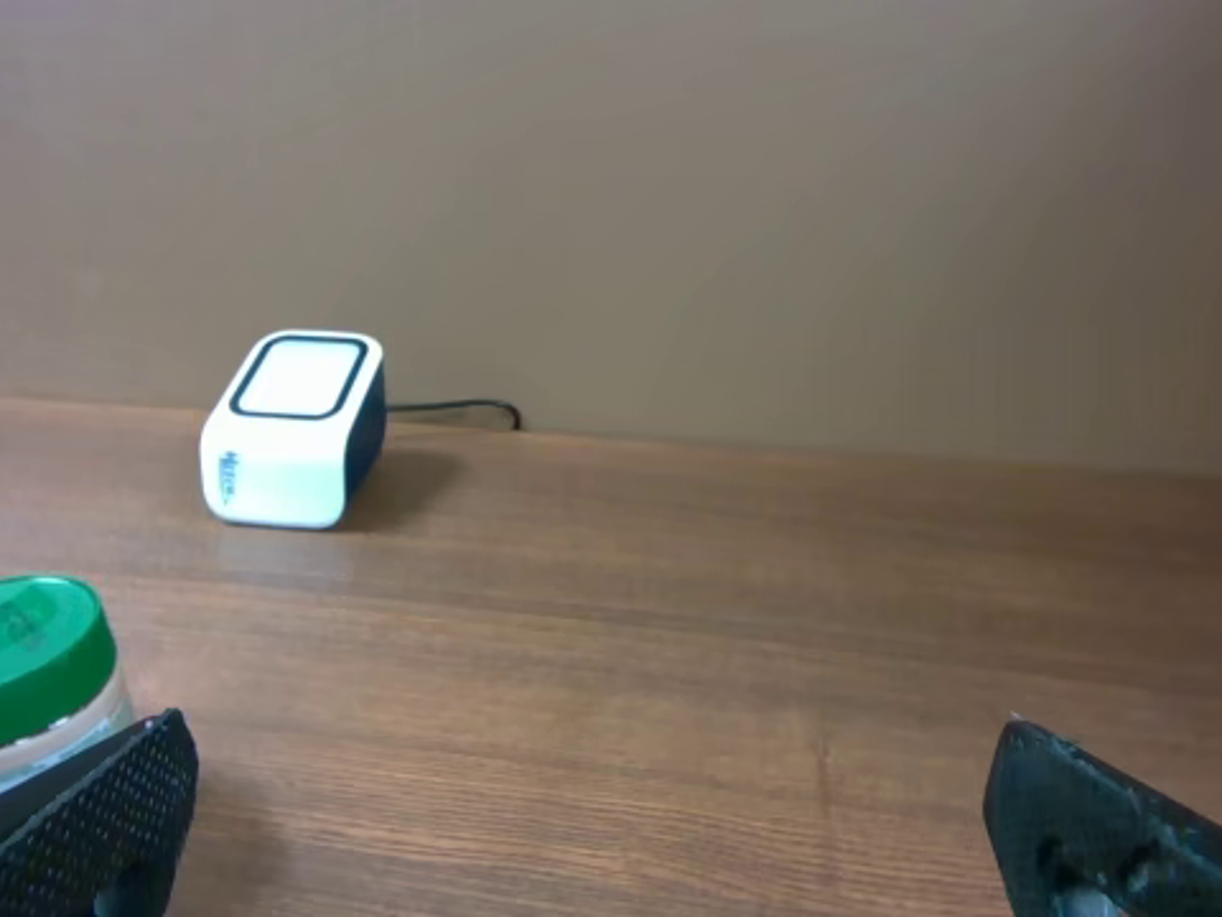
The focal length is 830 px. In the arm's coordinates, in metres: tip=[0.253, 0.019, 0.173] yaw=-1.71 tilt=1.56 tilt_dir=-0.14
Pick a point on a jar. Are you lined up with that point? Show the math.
Jar: pixel (1, 691)
Going straight down, the gripper lands: below the image
Gap right in the image ≈ -0.178 m
Gap up in the image ≈ 0.124 m
Image right, in the arm's axes = (cos(yaw), sin(yaw)) = (cos(-1.71), sin(-1.71)) = (-0.139, -0.990)
Image up, in the arm's axes = (-sin(yaw), cos(yaw)) = (0.990, -0.139)
Move = gap right * image right + gap up * image up = -0.178 * (-0.139, -0.990) + 0.124 * (0.990, -0.139) = (0.148, 0.159) m
Goal = tip + move = (0.253, 0.019) + (0.148, 0.159) = (0.401, 0.178) m
Distance to move = sqrt(0.148^2 + 0.159^2) = 0.217 m
Lined up (within 0.02 m)? 0.217 >= 0.02, so no
